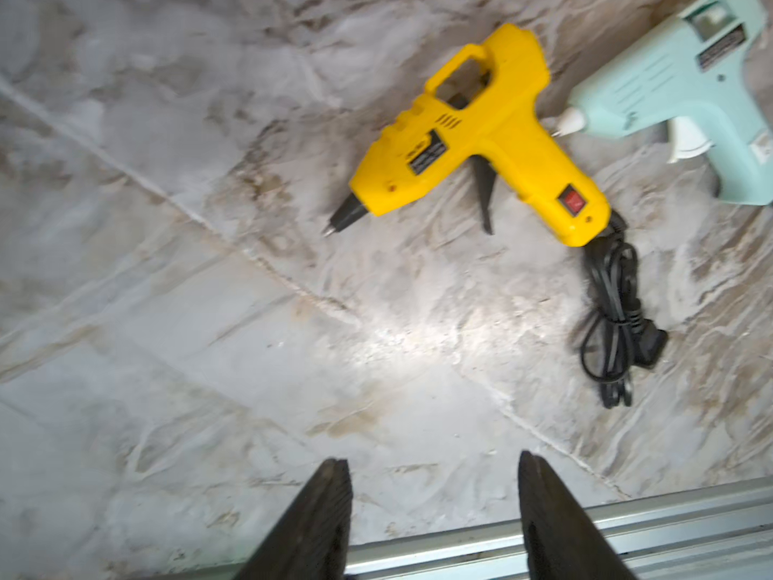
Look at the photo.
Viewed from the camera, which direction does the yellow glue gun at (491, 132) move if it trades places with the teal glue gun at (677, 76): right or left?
right

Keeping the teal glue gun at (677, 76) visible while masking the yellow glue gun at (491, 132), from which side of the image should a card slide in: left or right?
left

